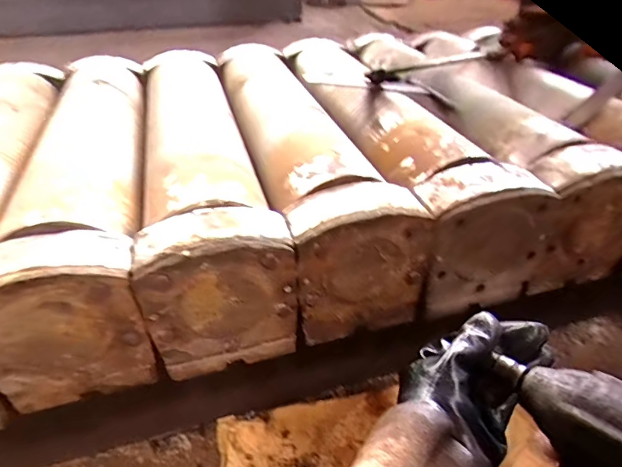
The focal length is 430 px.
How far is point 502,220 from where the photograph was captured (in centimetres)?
53.0

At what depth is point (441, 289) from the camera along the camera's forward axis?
56.4 centimetres

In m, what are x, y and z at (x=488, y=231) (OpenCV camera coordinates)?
(0.221, -0.002, 0.540)

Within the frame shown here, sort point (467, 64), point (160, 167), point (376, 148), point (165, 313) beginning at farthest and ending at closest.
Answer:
point (467, 64), point (376, 148), point (160, 167), point (165, 313)

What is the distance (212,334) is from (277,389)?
0.484m

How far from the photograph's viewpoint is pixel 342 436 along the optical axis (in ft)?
2.840

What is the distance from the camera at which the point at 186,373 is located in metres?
0.507

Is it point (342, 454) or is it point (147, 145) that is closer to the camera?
point (147, 145)

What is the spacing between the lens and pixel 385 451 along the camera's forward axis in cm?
29.1

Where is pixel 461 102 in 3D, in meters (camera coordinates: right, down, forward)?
(0.318, -0.276, 0.913)

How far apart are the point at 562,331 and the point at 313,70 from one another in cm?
94.0

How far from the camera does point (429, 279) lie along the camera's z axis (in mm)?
543

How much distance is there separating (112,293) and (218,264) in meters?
0.104

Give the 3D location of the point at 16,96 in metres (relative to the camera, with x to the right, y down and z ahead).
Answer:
(-0.527, -0.245, 0.774)

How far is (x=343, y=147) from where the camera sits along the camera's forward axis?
25.04 inches

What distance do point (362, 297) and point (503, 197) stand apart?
0.654 ft

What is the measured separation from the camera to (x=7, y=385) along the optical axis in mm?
445

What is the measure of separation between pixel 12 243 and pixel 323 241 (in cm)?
30.5

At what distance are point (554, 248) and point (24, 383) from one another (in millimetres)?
668

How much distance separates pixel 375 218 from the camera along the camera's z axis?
456mm

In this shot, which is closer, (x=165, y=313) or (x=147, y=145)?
(x=165, y=313)

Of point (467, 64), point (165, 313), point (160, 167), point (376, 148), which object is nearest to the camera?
point (165, 313)

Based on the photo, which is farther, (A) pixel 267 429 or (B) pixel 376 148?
(A) pixel 267 429
